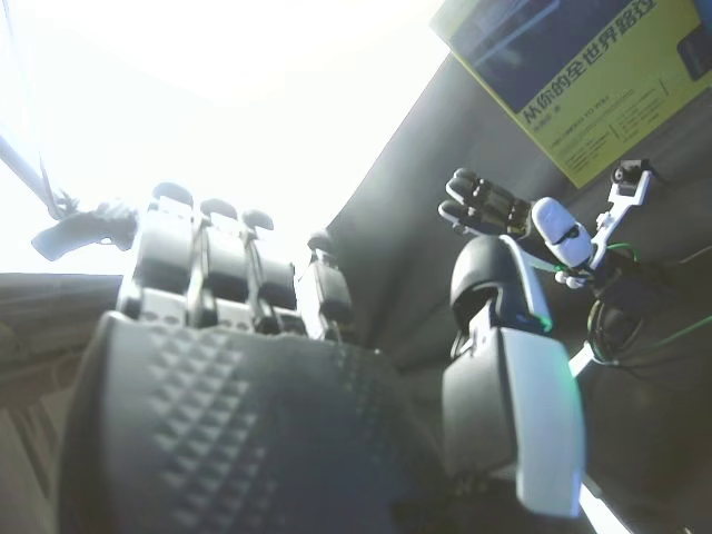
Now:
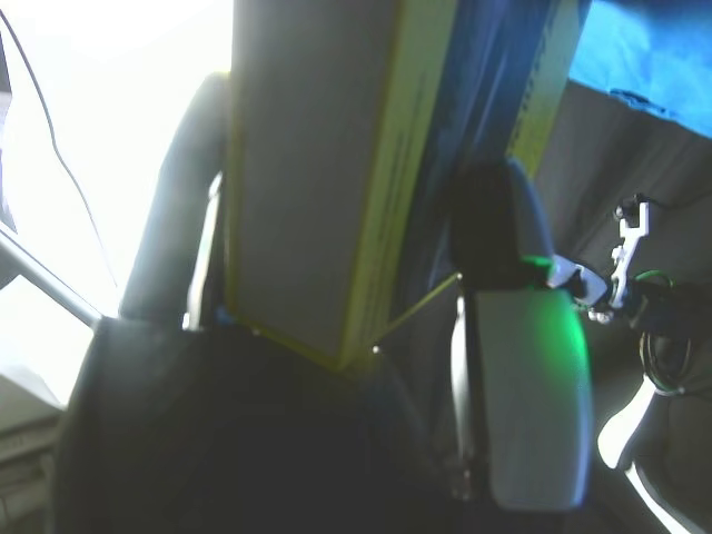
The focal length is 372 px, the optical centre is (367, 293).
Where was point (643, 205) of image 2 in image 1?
[645, 173]
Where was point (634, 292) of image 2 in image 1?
[607, 262]
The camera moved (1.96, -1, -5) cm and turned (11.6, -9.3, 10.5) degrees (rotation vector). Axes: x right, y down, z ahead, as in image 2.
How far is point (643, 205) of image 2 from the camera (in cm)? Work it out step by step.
Match in image 1: (645, 173)
Lens distortion: too large to triangulate
Depth by eye ≈ 36.8 cm
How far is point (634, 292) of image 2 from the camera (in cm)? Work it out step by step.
Match in image 1: (607, 262)
Lens distortion: small
Without the rotation = (607, 262) rotated by (-11.6, 9.3, -10.5) degrees = (696, 284)
Shift in x = 696 − 634 = 62 px
Pixels from centre = 696 − 367 = 329 px
Depth = (focal length × move right − pixels from centre × move ahead) / shift = (372 × 1.96 − 329 × (-5)) / 62 = (729.12 − (-1645)) / 62 = 2374.12 / 62 = 38.3 cm
